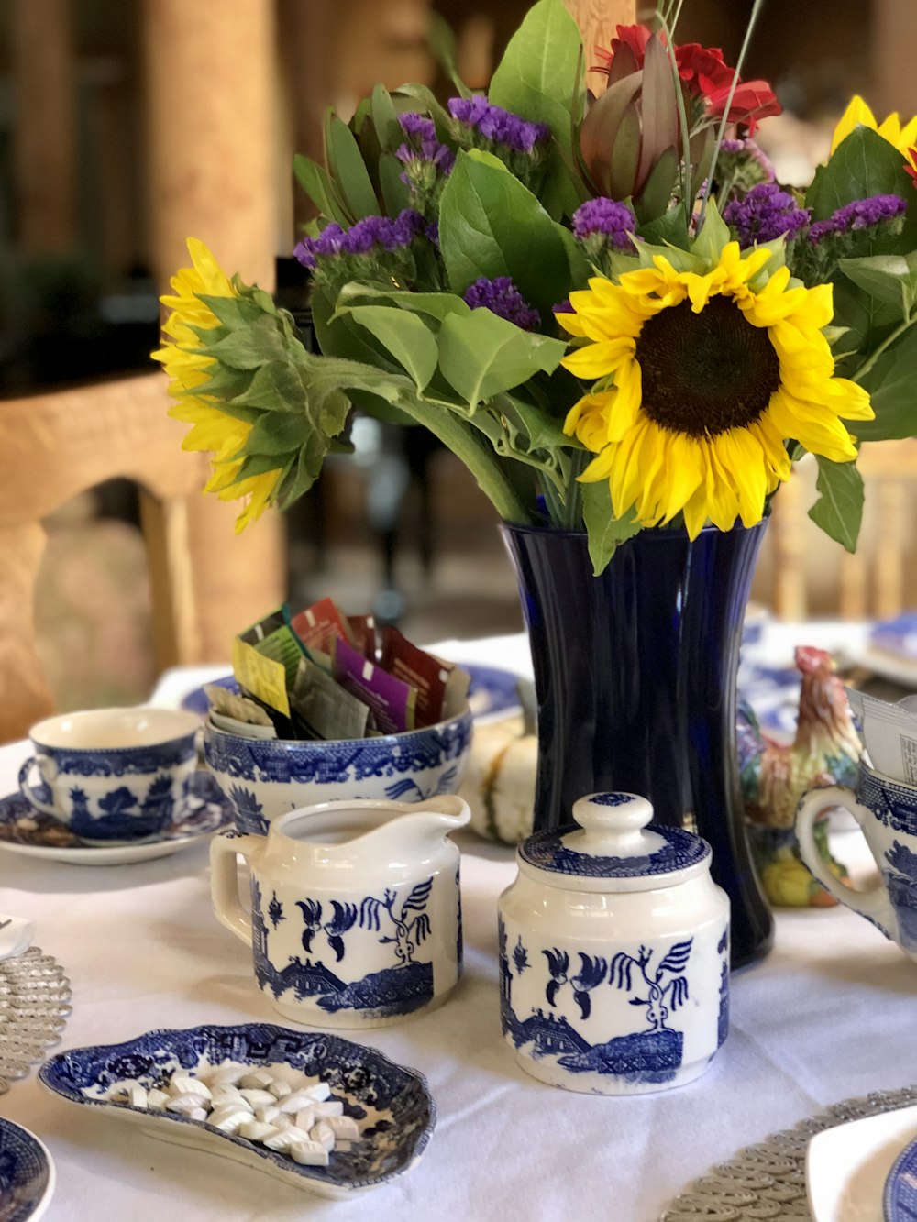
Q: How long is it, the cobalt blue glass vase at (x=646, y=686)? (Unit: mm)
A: ~238 millimetres
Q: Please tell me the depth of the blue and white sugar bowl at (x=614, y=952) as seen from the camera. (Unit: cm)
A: ~102.7 centimetres
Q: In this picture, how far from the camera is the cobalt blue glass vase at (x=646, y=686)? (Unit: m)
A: ~1.148 metres
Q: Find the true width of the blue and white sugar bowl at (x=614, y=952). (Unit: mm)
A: ~105 millimetres
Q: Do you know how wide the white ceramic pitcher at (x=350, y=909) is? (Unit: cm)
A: ~11.1 centimetres
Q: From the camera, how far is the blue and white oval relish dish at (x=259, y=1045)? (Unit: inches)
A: ~41.7 inches
